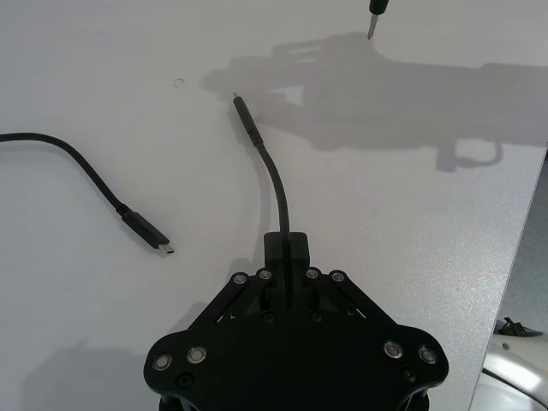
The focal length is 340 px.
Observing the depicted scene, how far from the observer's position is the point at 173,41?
0.268 metres

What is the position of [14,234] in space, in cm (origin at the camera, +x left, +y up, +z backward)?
(15.0, -1.6, -19.3)

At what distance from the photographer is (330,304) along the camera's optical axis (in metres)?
0.138

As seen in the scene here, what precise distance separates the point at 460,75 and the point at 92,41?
284 millimetres

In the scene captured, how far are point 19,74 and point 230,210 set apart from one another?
191 millimetres

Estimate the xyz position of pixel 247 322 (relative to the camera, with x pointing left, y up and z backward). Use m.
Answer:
(0.009, -0.038, -0.112)

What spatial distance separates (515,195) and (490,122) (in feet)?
0.183

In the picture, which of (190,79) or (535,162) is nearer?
(535,162)

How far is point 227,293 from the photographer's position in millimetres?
141

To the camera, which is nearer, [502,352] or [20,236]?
[20,236]

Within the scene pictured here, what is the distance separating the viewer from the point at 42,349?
16.6 cm

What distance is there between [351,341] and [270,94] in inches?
7.46

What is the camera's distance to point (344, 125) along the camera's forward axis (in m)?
0.229

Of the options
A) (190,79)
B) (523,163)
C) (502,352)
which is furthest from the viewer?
(502,352)

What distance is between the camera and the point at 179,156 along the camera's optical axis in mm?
219

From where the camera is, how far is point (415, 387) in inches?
3.59

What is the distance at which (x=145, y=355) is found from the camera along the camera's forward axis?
0.544 feet

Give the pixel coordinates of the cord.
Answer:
[276,183]
